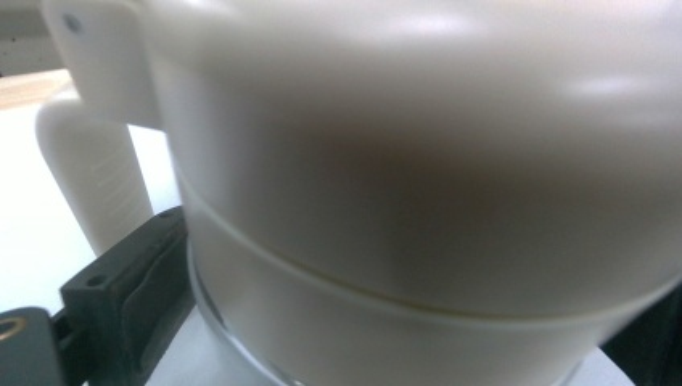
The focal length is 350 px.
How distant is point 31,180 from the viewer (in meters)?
0.16

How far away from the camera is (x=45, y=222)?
5.79 inches

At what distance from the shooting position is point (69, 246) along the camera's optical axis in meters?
0.14

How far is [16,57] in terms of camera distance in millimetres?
1017

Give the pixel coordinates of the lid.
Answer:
(419, 161)

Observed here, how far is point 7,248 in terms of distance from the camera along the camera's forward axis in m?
0.14

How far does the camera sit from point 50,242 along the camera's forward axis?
13.6cm

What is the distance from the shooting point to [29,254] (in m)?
0.13

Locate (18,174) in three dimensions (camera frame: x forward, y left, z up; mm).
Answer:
(165, 154, 9)

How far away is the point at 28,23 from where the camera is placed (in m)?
1.00

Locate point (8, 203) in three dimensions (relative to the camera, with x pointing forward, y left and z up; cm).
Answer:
(15.2, 14.6, -0.4)
